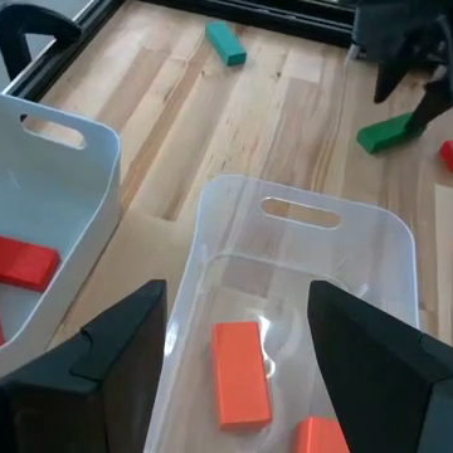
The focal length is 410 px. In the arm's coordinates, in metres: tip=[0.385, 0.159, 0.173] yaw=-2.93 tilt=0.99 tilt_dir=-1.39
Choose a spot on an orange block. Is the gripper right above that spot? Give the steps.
Orange block: pixel (239, 376)
Going straight down, the gripper lands at: (210, 433)
Error right in the image ≈ 0.016 m
Error up in the image ≈ 0.025 m
Image right, in the arm's axes = (cos(yaw), sin(yaw)) = (cos(-2.93), sin(-2.93)) = (-0.978, -0.210)
Image up, in the arm's axes = (-sin(yaw), cos(yaw)) = (0.210, -0.978)
Move = error right × image right + error up × image up = 0.016 × (-0.978, -0.210) + 0.025 × (0.210, -0.978) = (-0.010, -0.028) m
Target = tip + move = (0.385, 0.159) + (-0.010, -0.028) = (0.375, 0.131) m
Length of the move = √((-0.010)² + (-0.028)²) = 0.030 m
Lined up (within 0.02 m)? 0.030 ≥ 0.02, so no
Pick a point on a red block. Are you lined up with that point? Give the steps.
Red block: pixel (19, 263)
Going straight down, the gripper lands at: (210, 433)
Error right in the image ≈ -0.140 m
Error up in the image ≈ 0.106 m
Image right, in the arm's axes = (cos(yaw), sin(yaw)) = (cos(-2.93), sin(-2.93)) = (-0.978, -0.210)
Image up, in the arm's axes = (-sin(yaw), cos(yaw)) = (0.210, -0.978)
Move = error right × image right + error up × image up = -0.140 × (-0.978, -0.210) + 0.106 × (0.210, -0.978) = (0.159, -0.074) m
Target = tip + move = (0.385, 0.159) + (0.159, -0.074) = (0.544, 0.085) m
Length of the move = √(0.159² + (-0.074)²) = 0.175 m
Lined up (within 0.02 m)? 0.175 ≥ 0.02, so no
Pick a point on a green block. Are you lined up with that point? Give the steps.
Green block: pixel (228, 48)
Going straight down, the gripper lands at: (210, 433)
Error right in the image ≈ 0.021 m
Error up in the image ≈ 0.406 m
Image right, in the arm's axes = (cos(yaw), sin(yaw)) = (cos(-2.93), sin(-2.93)) = (-0.978, -0.210)
Image up, in the arm's axes = (-sin(yaw), cos(yaw)) = (0.210, -0.978)
Move = error right × image right + error up × image up = 0.021 × (-0.978, -0.210) + 0.406 × (0.210, -0.978) = (0.065, -0.401) m
Target = tip + move = (0.385, 0.159) + (0.065, -0.401) = (0.450, -0.242) m
Length of the move = √(0.065² + (-0.401)²) = 0.406 m
Lined up (within 0.02 m)? 0.406 ≥ 0.02, so no
